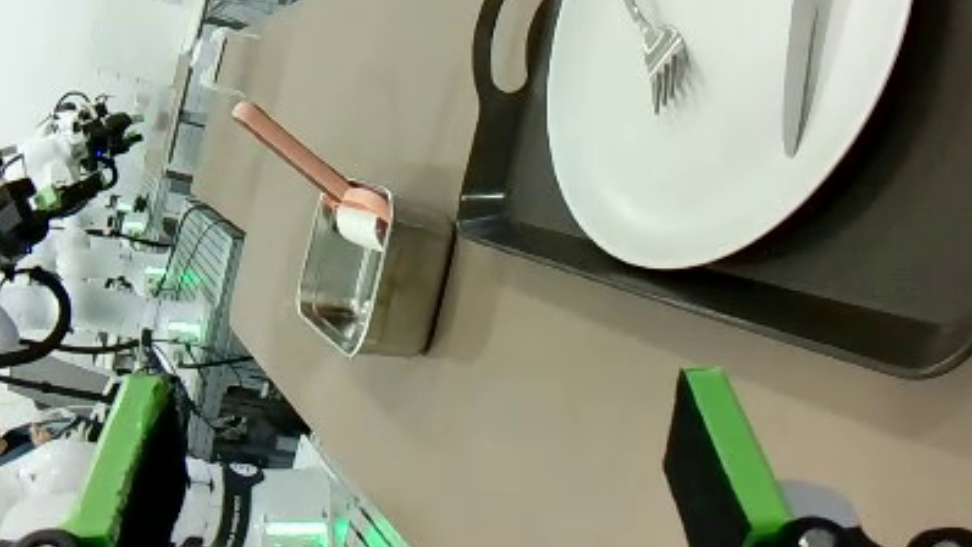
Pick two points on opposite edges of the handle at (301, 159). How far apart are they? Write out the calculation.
True size ≈ 10.9 cm
Edge pixels: (235, 105), (345, 195)
Size in the image = √((345 - 235)² + (195 - 105)²) = 142 px
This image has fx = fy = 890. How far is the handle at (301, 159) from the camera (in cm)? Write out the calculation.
Distance from the camera = focal length · true size / size in the image = 890 · 10.9 / 142 = 68.3 cm
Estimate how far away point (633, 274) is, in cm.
43.6
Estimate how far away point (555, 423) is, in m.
0.477
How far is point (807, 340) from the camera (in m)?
0.308
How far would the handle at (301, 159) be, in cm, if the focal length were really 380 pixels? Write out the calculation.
Distance from the camera = focal length · true size / size in the image = 380 · 10.9 / 142 = 29.2 cm
